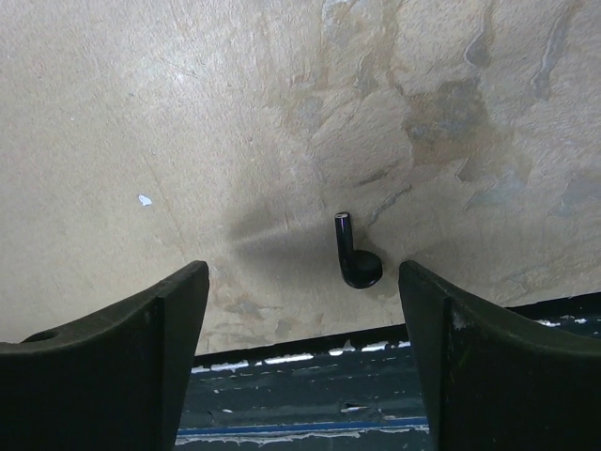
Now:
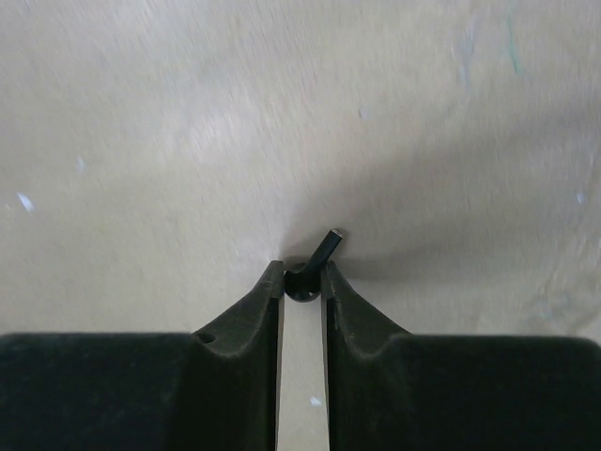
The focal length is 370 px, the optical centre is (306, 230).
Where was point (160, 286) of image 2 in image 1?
out of view
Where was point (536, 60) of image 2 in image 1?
out of view
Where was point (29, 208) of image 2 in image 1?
out of view
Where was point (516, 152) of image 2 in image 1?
out of view
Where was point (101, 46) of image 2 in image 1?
out of view
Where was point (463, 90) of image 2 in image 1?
out of view
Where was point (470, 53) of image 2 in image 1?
out of view
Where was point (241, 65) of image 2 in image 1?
out of view
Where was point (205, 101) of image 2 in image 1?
out of view
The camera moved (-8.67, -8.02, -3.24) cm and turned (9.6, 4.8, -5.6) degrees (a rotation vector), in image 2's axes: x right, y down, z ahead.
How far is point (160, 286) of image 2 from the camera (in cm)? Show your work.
Same point in image 1: out of view, so can't triangulate
Estimated depth ~ 17.0 cm
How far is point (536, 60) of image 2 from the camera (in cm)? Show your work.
Same point in image 1: out of view, so can't triangulate
Estimated depth ~ 11.2 cm
